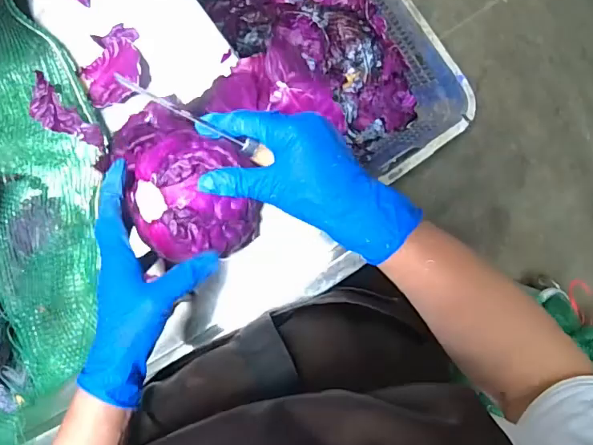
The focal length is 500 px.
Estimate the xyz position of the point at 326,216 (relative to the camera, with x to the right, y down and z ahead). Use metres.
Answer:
(0.022, -0.005, 0.366)

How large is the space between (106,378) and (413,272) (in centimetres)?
24.1

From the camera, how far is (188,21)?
0.473 meters

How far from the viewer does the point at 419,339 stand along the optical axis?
41.2 centimetres

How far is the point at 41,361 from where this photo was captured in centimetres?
45.4

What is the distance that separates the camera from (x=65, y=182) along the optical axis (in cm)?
44.4

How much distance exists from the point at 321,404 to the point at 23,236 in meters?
0.354

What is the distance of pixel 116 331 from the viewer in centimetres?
34.3

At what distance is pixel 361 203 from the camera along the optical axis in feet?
1.189

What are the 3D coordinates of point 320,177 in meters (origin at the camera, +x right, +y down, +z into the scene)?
(0.018, -0.032, 0.359)

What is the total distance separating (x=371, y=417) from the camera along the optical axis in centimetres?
26.6

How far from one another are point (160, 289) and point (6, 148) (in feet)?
0.781

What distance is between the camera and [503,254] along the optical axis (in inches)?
53.40

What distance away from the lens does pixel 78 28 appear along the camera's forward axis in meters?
0.471

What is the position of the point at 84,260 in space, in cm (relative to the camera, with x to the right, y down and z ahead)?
(-21.0, 4.0, 46.1)
